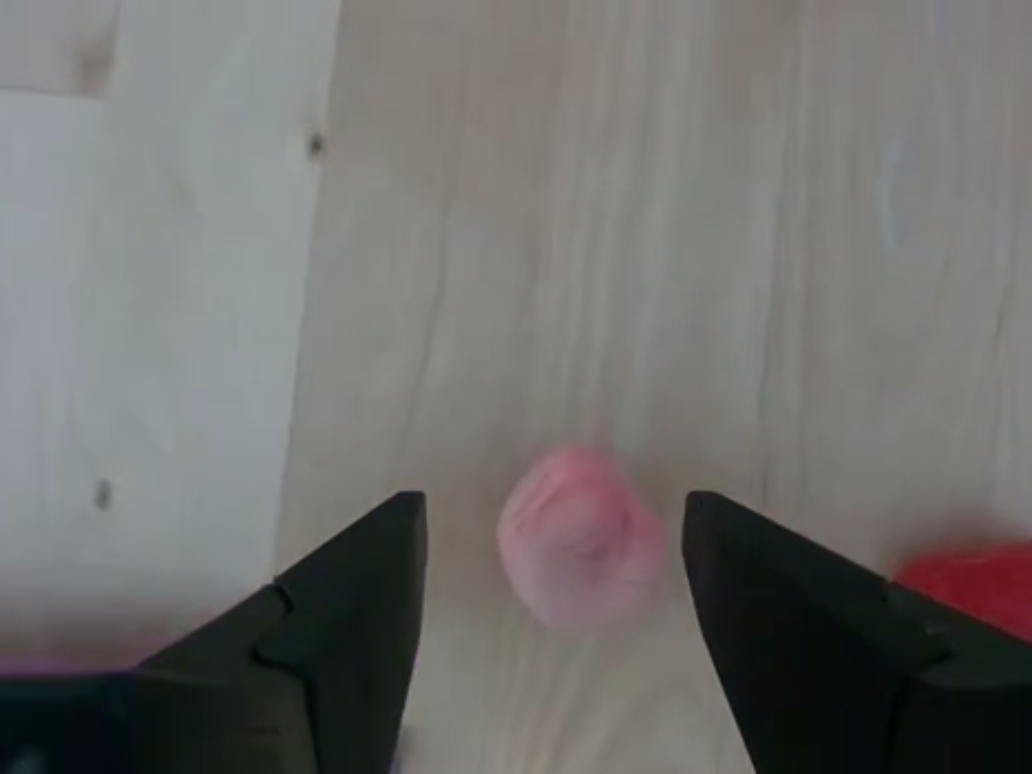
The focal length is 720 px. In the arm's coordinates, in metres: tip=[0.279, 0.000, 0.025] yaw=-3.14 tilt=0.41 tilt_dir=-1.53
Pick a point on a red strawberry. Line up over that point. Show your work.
Red strawberry: pixel (1022, 602)
Going straight down, the gripper lands at: (552, 512)
Error right in the picture ≈ 0.079 m
Error up in the picture ≈ -0.014 m
Picture right, in the arm's axes = (cos(yaw), sin(yaw)) = (cos(-3.14), sin(-3.14)) = (-1.000, -0.002)
Picture up, in the arm's axes = (-sin(yaw), cos(yaw)) = (0.002, -1.000)
Move = error right × picture right + error up × picture up = 0.079 × (-1.000, -0.002) + (-0.014) × (0.002, -1.000) = (-0.079, 0.014) m
Target = tip + move = (0.279, 0.000) + (-0.079, 0.014) = (0.200, 0.014) m
Length of the move = √((-0.079)² + 0.014²) = 0.080 m
Already lined up (within 0.02 m)? 0.080 ≥ 0.02, so no
